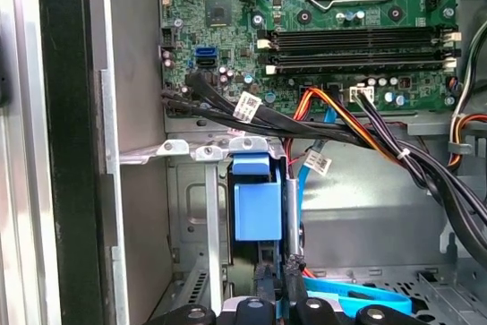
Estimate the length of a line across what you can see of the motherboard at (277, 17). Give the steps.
Actual size ≈ 24.3 cm
Edges: (161, 17), (456, 17)
Size in the image = 456 - 161 = 295 px
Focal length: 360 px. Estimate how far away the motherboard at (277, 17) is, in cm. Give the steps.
Depth = focal length * actual size / size in the image = 360 * 24.3 / 295 = 29.7 cm
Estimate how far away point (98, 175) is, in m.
0.147
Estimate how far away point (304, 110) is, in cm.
25.7
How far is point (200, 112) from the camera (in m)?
0.249
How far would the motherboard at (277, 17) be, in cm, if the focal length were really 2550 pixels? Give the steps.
Depth = focal length * actual size / size in the image = 2550 * 24.3 / 295 = 210.1 cm
